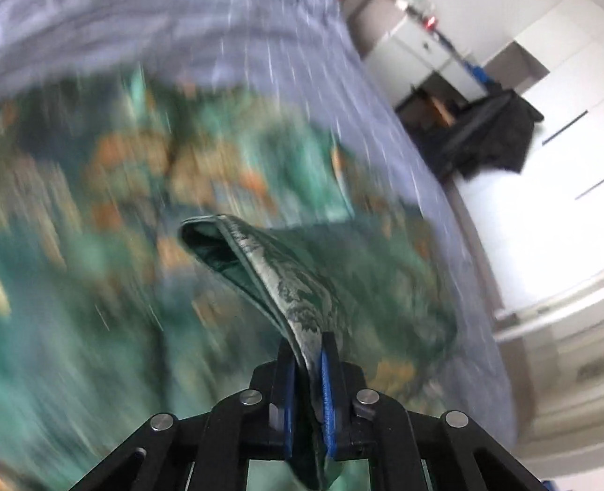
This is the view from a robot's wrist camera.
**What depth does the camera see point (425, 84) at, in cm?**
The depth is 168.9 cm.

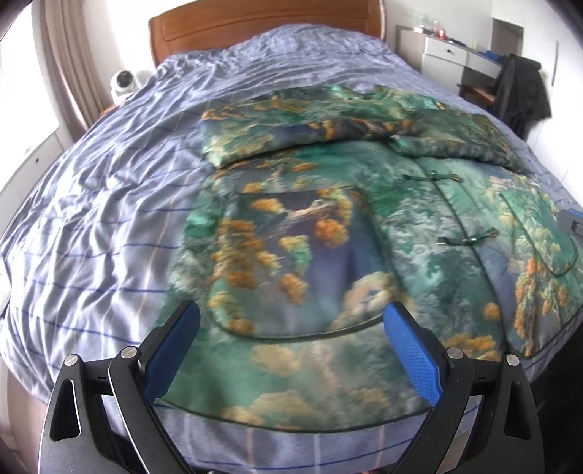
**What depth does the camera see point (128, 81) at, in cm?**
The depth is 130.7 cm.

